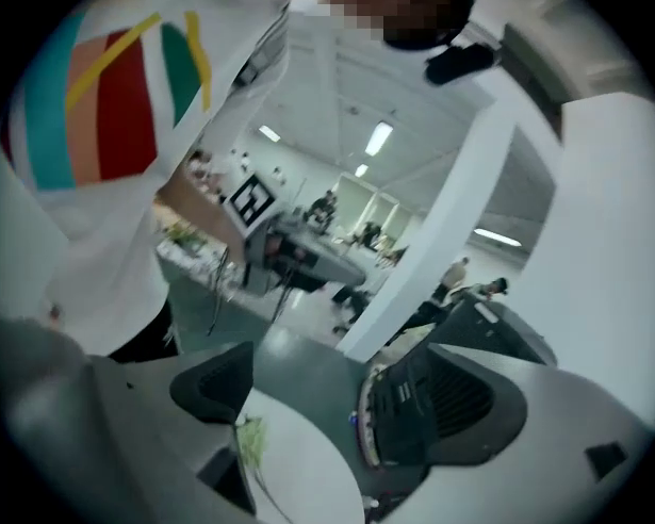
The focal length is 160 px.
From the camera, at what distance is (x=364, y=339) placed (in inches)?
46.18

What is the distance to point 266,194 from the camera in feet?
0.52

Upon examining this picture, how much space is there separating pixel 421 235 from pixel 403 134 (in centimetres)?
206.7

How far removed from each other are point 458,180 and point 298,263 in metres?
1.17

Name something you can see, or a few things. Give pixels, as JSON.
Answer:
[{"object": "table", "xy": [306, 475]}, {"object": "flowers", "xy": [250, 438]}]

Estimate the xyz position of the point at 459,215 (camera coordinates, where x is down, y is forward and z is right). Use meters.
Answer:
(-0.287, 0.793, 0.800)

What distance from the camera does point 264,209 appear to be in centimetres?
15.8

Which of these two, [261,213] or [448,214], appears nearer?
[261,213]

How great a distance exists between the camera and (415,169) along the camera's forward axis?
2.83 m

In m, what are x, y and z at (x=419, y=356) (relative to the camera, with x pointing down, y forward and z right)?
(0.528, 0.747, 0.511)

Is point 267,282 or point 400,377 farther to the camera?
point 400,377

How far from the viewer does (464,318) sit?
1.966ft

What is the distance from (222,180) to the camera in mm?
1435

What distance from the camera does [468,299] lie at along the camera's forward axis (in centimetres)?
61.8

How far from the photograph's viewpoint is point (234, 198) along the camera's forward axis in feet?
0.55

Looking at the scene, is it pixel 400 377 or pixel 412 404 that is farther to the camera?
pixel 400 377

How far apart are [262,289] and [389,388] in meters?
1.07

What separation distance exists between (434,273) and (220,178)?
2105 millimetres
